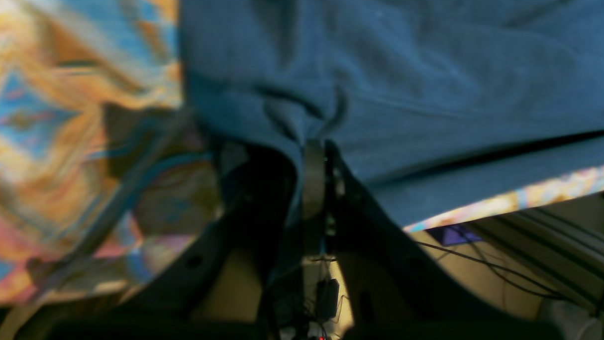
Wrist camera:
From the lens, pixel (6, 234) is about 4.7 inches away.
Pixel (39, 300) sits 5.2 inches from the camera.
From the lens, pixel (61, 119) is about 4.3 inches away.
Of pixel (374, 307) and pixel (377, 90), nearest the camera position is pixel (374, 307).
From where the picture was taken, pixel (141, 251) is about 5.3 inches away.
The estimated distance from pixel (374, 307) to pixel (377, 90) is 3.6 inches.
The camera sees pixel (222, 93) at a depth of 4.4 inches.
